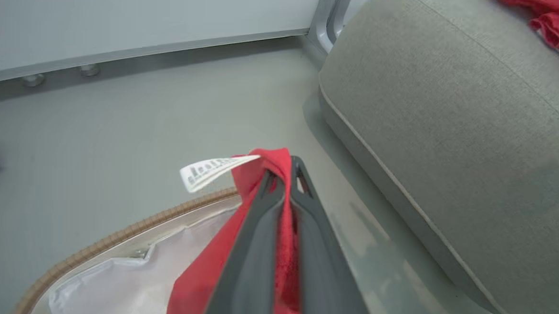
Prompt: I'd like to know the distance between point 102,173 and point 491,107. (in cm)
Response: 58.3 cm

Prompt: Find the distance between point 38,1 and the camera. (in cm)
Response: 31.4 cm

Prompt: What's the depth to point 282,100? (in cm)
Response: 59.4 cm

